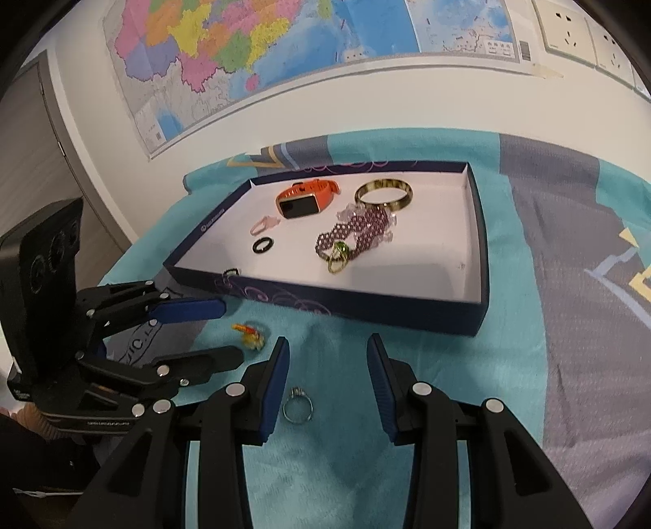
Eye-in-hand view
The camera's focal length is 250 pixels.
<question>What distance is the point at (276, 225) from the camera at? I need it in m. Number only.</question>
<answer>0.269</answer>
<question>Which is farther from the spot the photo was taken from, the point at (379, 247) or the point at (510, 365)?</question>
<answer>point at (379, 247)</answer>
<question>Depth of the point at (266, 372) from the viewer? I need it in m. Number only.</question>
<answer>0.090</answer>
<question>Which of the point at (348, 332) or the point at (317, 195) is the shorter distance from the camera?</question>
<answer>point at (348, 332)</answer>
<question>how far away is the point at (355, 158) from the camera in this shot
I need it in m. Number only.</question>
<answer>0.342</answer>
